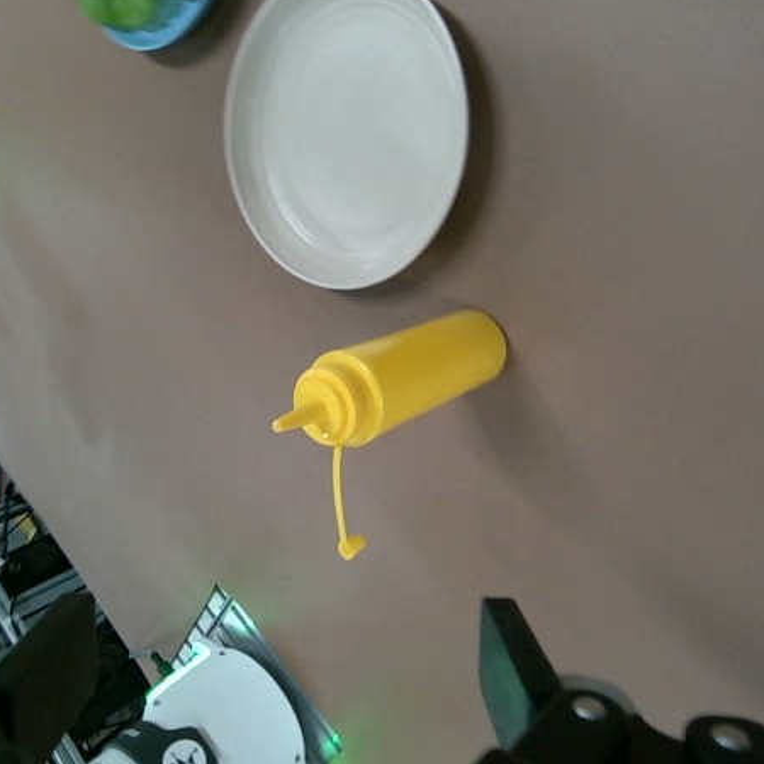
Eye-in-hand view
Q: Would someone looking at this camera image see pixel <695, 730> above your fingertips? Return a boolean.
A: False
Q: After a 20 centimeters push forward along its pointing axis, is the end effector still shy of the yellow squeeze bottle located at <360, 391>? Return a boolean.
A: False
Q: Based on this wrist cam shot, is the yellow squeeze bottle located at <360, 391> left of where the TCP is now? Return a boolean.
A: False
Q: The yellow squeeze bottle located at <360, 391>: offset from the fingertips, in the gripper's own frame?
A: Right: 2.3 centimeters / up: 3.5 centimeters / forward: 14.1 centimeters
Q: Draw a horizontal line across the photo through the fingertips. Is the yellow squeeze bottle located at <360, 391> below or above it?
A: Above
